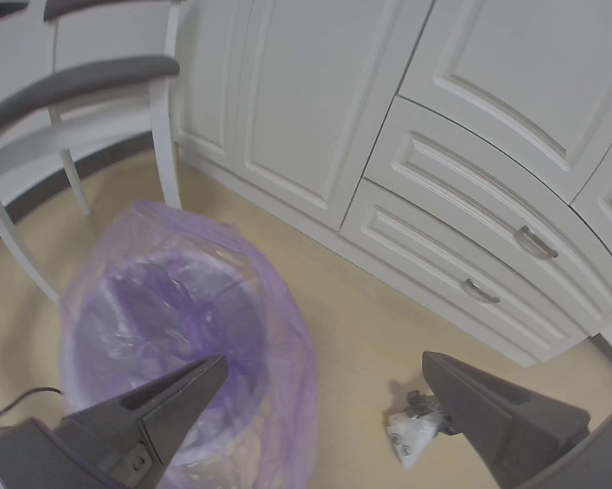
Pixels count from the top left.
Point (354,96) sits 0.368 m from the camera.
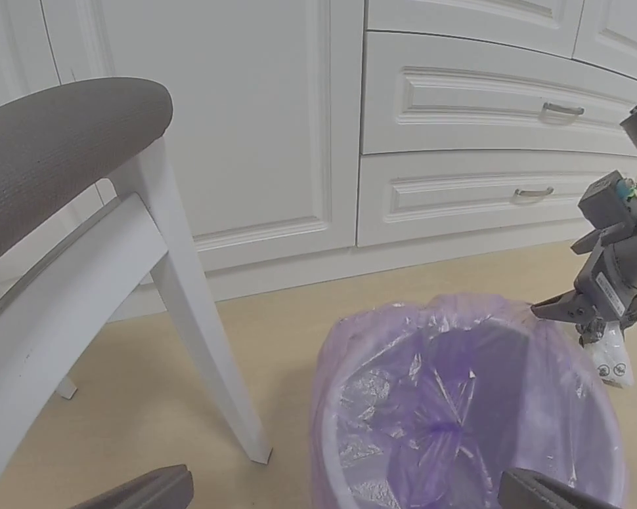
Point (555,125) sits 0.558 m from the camera.
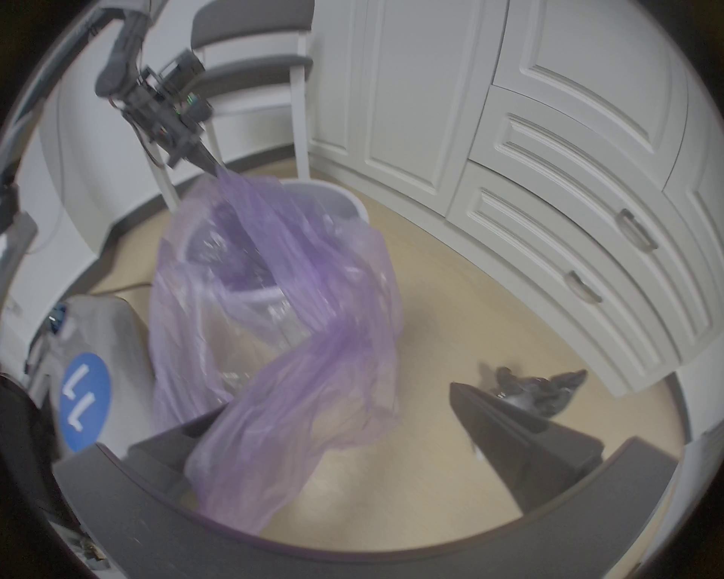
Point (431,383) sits 0.335 m from the camera.
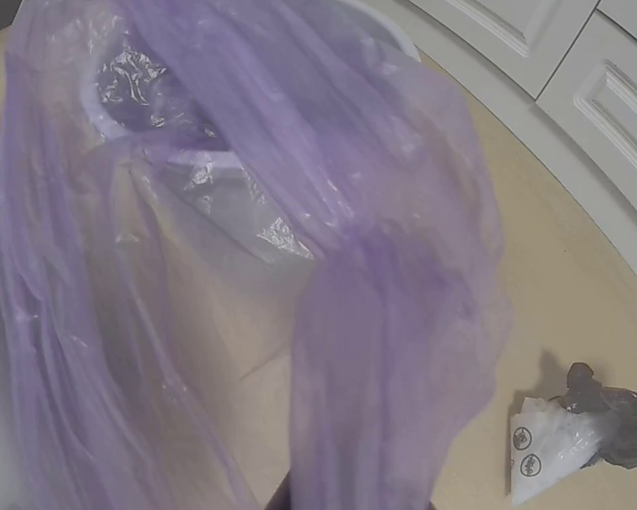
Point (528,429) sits 0.292 m from the camera.
